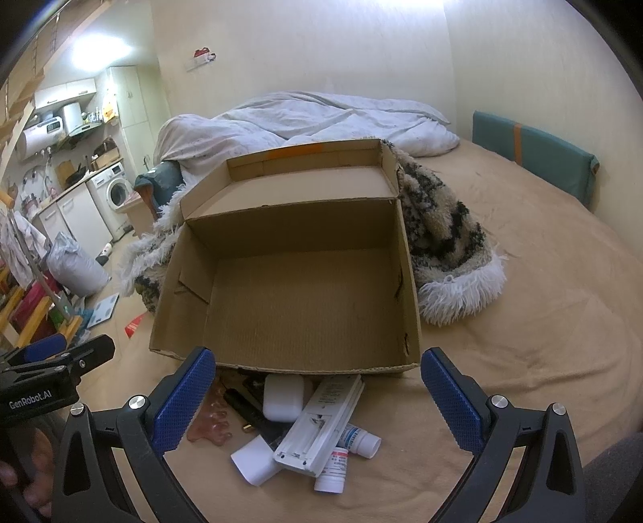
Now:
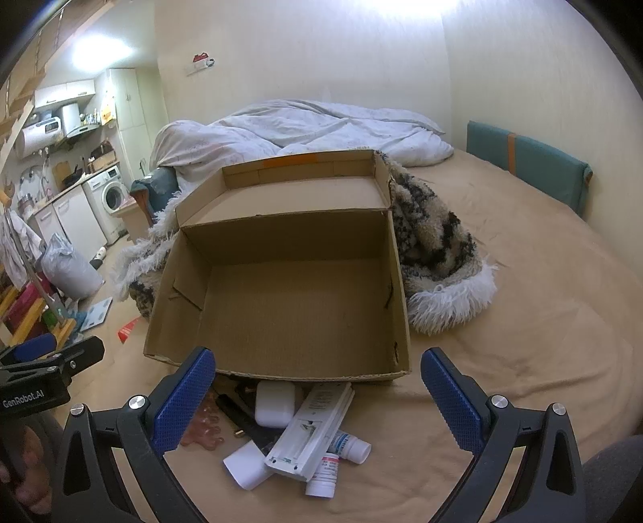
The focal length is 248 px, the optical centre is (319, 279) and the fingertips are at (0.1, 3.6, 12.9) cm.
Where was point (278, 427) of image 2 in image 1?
[287, 421]
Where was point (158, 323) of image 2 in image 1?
[164, 318]
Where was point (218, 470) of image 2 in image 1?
[227, 466]
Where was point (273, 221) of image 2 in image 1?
[280, 212]
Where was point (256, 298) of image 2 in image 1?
[264, 290]
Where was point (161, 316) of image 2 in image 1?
[167, 311]
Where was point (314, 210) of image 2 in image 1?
[321, 199]
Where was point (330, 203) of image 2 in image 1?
[338, 192]
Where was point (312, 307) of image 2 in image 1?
[321, 299]
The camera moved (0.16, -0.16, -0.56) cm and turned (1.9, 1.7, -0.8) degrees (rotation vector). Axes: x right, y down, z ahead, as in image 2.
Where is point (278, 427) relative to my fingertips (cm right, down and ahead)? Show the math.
Same point in image 1: (287, 421)
Lens distortion: too large to triangulate
Estimated depth ≈ 22.0 cm
Right of the camera ≈ -4.3 cm
Down from the camera ≈ 15.3 cm
Offset = (right, down, depth) − fingertips = (-4.3, 15.3, 22.0) − (0.1, 3.6, 12.9) = (-4.4, 11.7, 9.1) cm
Is that point where the fingertips would close? no
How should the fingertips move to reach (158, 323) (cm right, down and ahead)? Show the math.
Same point in image 1: (164, 318)
Lens distortion: too large to triangulate
Estimated depth ≈ 24.7 cm
Right of the camera ≈ -19.3 cm
Down from the camera ≈ 5.3 cm
Offset = (right, down, depth) − fingertips = (-19.3, 5.3, 24.7) − (0.1, 3.6, 12.9) = (-19.4, 1.7, 11.8) cm
Is that point where the fingertips would close? no
